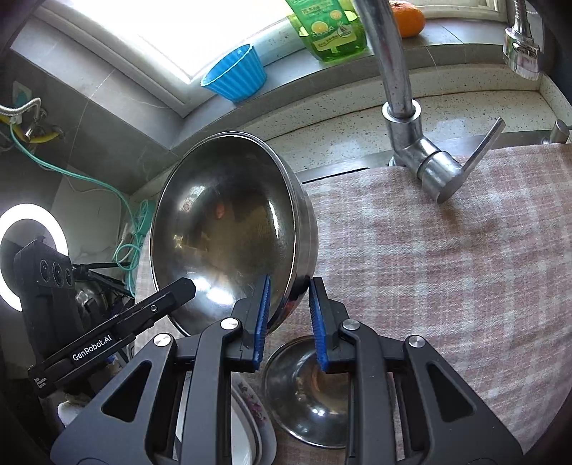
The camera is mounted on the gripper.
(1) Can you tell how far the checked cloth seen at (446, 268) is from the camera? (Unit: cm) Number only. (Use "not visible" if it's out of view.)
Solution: 15.7
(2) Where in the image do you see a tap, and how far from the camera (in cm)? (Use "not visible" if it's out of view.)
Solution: (404, 118), 14.9 centimeters
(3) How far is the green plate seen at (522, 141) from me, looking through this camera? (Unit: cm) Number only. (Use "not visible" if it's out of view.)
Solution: not visible
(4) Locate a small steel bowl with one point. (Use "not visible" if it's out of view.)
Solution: (307, 390)
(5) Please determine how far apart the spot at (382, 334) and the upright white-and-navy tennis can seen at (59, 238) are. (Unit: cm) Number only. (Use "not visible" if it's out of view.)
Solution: not visible
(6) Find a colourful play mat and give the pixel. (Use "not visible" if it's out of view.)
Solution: not visible
